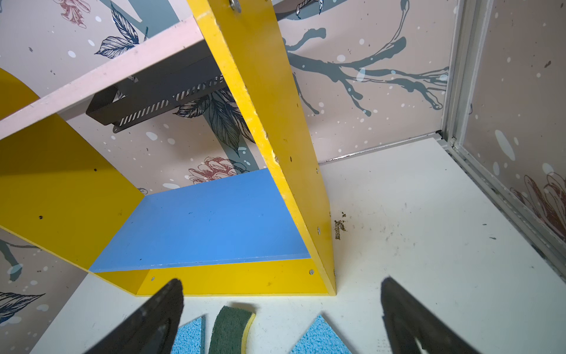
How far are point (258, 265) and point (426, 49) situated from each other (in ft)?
1.947

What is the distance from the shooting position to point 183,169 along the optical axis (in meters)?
0.726

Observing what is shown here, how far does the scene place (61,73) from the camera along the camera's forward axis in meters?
0.536

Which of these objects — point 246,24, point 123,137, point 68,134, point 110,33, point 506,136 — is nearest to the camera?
point 246,24

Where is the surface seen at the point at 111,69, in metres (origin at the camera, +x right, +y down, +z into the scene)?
(-0.121, -0.070, 0.140)

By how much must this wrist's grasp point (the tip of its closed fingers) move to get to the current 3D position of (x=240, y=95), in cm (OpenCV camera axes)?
(-3.0, -10.4, 4.7)

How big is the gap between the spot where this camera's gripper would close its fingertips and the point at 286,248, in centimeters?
20.4

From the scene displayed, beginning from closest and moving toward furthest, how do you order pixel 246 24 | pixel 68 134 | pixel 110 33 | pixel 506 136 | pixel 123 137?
pixel 246 24, pixel 506 136, pixel 68 134, pixel 110 33, pixel 123 137

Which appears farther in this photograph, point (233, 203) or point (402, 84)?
point (402, 84)

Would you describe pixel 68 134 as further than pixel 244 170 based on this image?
No

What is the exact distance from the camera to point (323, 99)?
545mm

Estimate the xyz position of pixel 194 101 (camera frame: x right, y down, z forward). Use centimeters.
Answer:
(-25.3, -20.1, 57.8)

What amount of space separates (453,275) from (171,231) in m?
0.518

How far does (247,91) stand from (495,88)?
0.526m

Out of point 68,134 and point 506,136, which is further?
point 68,134

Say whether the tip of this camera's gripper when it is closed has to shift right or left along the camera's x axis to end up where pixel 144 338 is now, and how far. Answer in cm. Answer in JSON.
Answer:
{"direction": "left", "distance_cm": 4.9}

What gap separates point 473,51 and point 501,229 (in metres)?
0.340

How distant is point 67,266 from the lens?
66.4 centimetres

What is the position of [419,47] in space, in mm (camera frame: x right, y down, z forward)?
(313, -272, 453)

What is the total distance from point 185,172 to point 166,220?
1.046ft

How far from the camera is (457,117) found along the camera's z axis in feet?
1.676

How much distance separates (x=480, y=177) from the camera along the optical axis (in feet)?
1.509

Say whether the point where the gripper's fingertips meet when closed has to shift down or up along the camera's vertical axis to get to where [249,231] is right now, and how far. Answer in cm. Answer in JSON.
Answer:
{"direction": "down", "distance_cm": 3.9}

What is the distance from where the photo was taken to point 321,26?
1.461 feet

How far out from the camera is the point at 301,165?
0.261 meters

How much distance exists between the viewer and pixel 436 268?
13.11 inches

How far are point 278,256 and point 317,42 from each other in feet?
1.465
